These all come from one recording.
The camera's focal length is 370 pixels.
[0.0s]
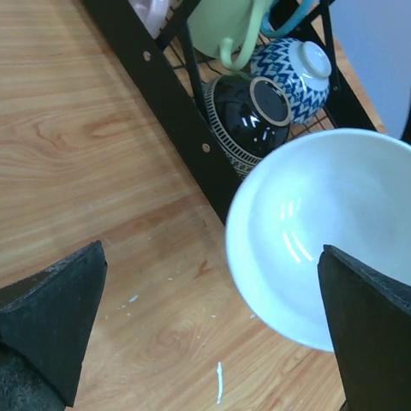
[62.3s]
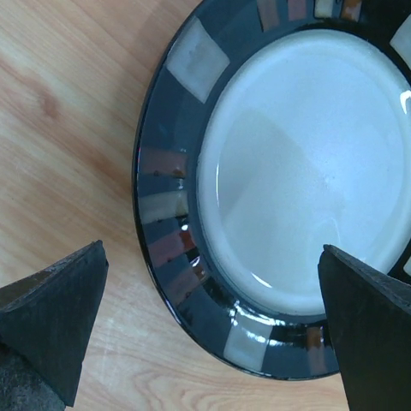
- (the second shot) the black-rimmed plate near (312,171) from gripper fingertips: 9.0 cm.
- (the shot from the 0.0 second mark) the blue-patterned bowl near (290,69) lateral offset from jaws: 8.8 cm right.
